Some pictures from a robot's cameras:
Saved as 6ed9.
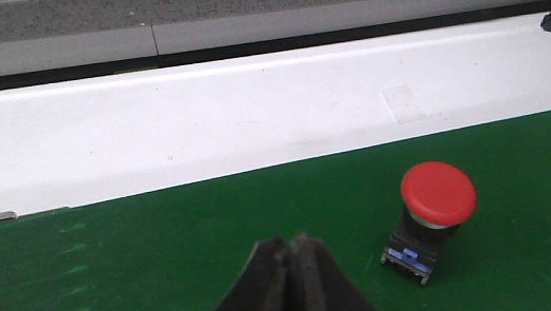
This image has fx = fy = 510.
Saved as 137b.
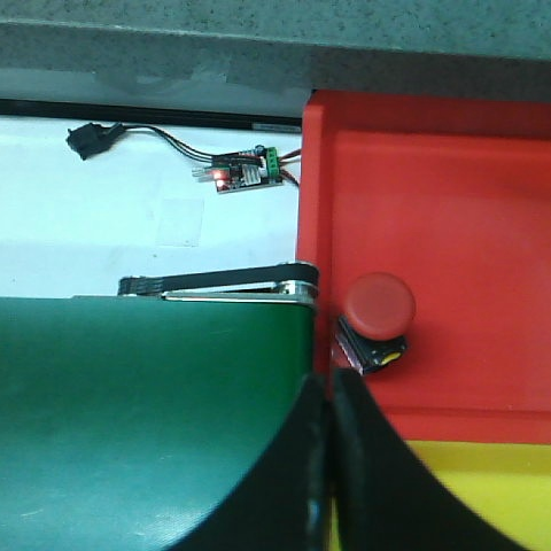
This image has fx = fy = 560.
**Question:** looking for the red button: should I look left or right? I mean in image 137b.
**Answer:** right

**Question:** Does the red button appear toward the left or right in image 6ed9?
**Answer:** right

